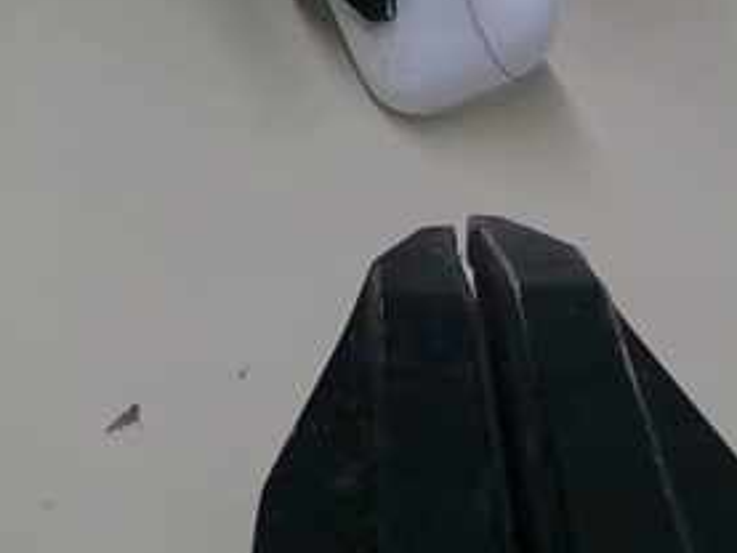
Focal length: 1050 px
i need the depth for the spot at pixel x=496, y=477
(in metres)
~0.065 metres
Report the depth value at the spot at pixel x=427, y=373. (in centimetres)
~7.2 centimetres
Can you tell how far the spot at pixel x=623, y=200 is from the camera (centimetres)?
~22.5 centimetres
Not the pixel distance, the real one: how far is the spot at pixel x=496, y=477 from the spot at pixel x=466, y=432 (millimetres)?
~4 millimetres
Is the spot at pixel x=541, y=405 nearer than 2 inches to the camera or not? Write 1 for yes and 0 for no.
0
